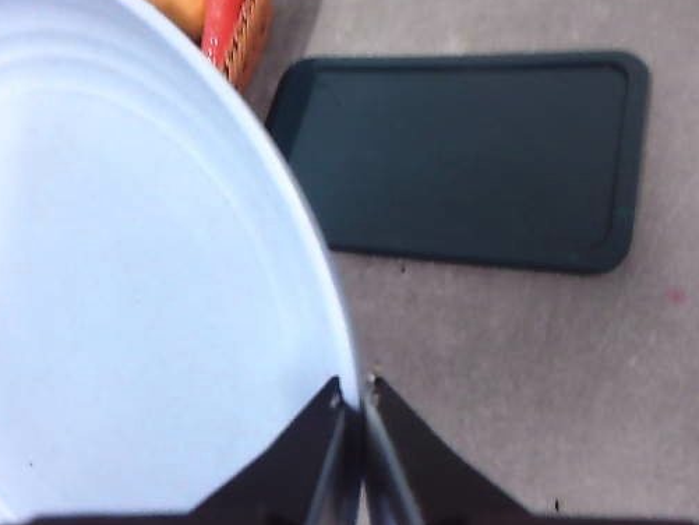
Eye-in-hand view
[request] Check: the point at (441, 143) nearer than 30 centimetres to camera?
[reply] Nope.
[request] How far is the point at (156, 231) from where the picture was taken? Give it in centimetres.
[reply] Approx. 16.0 centimetres.
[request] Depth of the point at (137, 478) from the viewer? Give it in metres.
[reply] Approx. 0.178 metres.
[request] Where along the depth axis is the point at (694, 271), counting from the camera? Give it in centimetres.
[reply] Approx. 35.4 centimetres.
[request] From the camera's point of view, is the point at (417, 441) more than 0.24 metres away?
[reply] Nope.
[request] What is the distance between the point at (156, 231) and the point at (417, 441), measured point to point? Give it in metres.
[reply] Approx. 0.092 metres.
